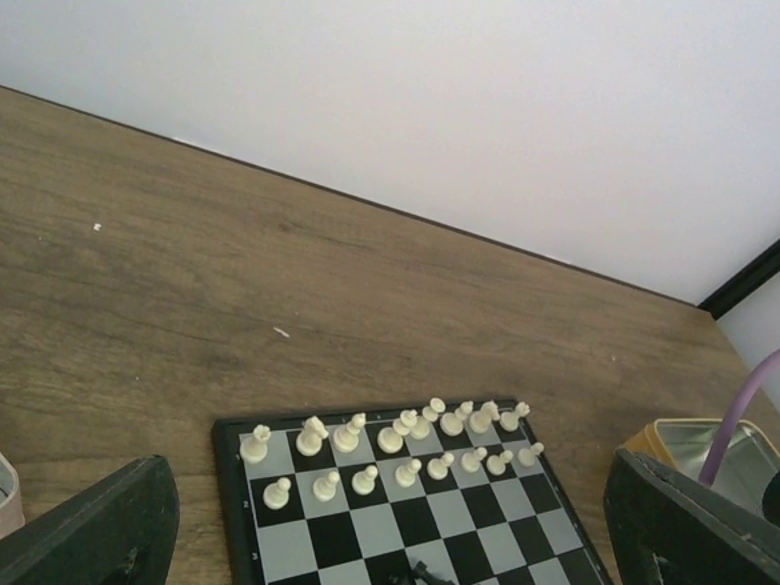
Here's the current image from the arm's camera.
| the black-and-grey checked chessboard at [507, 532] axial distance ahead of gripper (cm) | 20.9 |
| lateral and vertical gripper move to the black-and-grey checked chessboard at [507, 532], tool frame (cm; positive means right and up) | +8.8, -25.5 |
